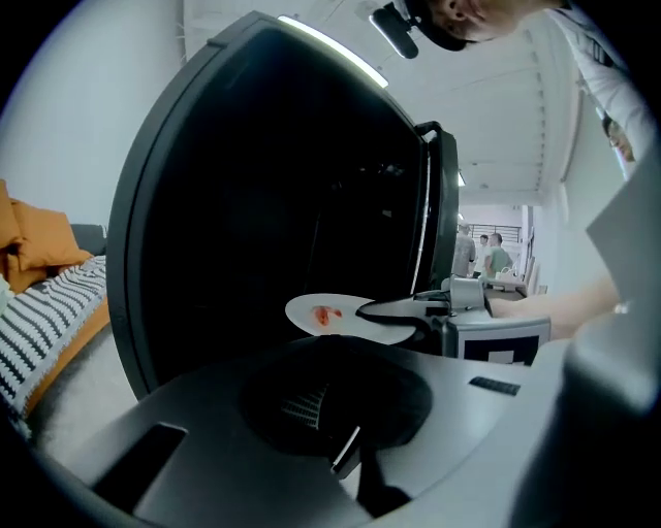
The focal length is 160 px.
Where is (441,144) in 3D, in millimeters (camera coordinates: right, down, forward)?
(198, -206, 203)

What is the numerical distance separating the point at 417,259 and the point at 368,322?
0.138 m

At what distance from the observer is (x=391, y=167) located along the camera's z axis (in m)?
0.253

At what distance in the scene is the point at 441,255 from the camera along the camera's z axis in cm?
21.5

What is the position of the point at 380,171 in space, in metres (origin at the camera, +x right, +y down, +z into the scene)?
(0.096, -0.168, 0.264)

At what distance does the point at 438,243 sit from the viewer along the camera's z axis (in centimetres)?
21.2

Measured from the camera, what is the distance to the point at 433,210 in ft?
0.715

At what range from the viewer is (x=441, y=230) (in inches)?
8.34

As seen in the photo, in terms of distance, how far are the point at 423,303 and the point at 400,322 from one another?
0.108 feet

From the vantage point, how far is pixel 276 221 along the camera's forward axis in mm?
398

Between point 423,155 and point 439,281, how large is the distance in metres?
0.227

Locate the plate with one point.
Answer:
(328, 307)

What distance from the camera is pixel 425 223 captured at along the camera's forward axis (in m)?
0.228

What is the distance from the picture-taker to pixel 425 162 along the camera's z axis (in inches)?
9.05
